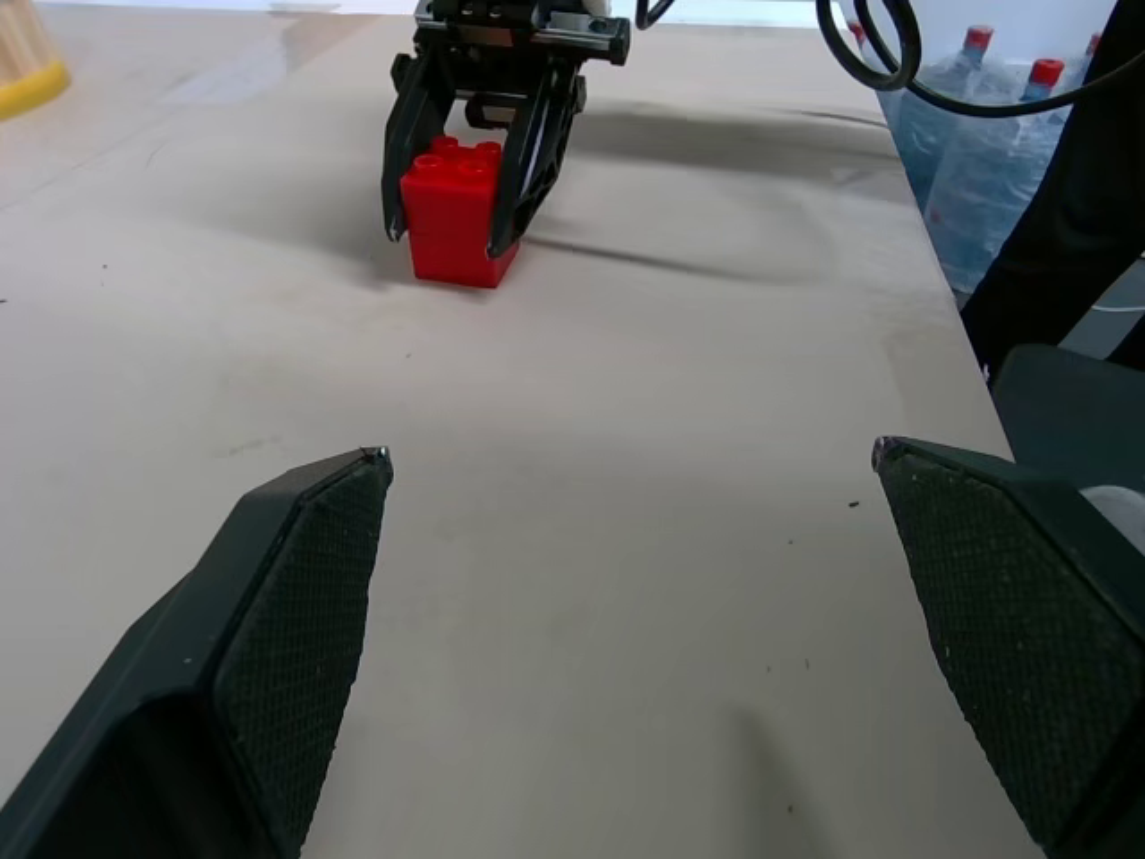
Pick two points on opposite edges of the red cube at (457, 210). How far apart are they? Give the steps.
Real size ~ 5.2 cm
Edge pixels: (446, 137), (469, 288)
Apparent size = sqrt((469 - 446)**2 + (288 - 137)**2) = 153 px
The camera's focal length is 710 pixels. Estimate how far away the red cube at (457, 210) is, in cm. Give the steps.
Depth = focal length * real size / apparent size = 710 * 5.2 / 153 = 24.1 cm
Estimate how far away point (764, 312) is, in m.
0.25
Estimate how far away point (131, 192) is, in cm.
33.0
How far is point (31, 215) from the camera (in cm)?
31.2
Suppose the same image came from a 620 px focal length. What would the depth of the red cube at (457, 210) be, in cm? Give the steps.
Depth = focal length * real size / apparent size = 620 * 5.2 / 153 = 21.1 cm
